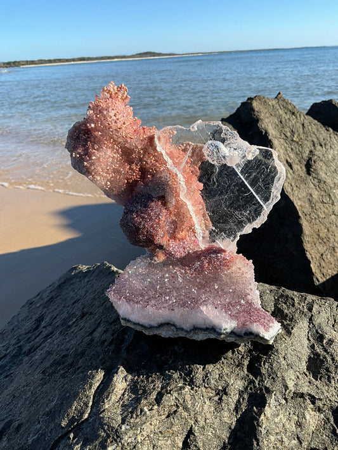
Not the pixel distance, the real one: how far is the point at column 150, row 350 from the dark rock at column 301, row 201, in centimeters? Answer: 49 cm
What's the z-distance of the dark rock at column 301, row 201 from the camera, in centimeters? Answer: 95 cm
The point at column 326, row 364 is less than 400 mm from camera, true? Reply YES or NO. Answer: NO
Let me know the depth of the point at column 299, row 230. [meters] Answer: 0.93 m
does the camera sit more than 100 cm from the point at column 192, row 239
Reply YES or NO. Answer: NO
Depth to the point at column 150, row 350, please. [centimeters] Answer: 62 cm
